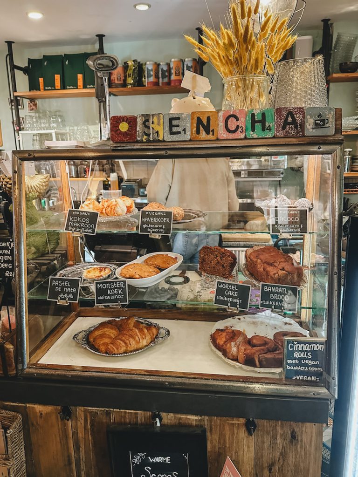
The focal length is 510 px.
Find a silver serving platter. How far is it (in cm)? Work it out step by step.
Location: (90, 348)
Endpoints: (75, 341), (169, 332)
Apparent span = sqrt((169 - 75)^2 + (341 - 332)^2) = 94 px
Physical span ≈ 29.8 cm
Depth = focal length * physical span / apparent span = 510 * 29.8 / 94 = 161.7 cm
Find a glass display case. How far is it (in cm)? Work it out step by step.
Location: (184, 279)
Endpoints: (17, 282), (340, 253)
Apparent span = sqrt((340 - 17)^2 + (282 - 253)^2) = 324 px
Physical span ≈ 99.8 cm
Depth = focal length * physical span / apparent span = 510 * 99.8 / 324 = 157.1 cm
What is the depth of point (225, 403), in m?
1.38
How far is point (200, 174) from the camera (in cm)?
187.8
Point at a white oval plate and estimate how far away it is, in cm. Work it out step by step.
Location: (258, 329)
Endpoints: (210, 344), (298, 323)
Apparent span = sqrt((298 - 210)^2 + (344 - 323)^2) = 90 px
Physical span ≈ 28.7 cm
Depth = focal length * physical span / apparent span = 510 * 28.7 / 90 = 162.6 cm
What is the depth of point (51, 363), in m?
1.50
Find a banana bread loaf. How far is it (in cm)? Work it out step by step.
Location: (273, 266)
Endpoints: (245, 254), (302, 278)
Apparent span = sqrt((302 - 245)^2 + (278 - 254)^2) = 62 px
Physical span ≈ 18.5 cm
Depth = focal length * physical span / apparent span = 510 * 18.5 / 62 = 152.2 cm
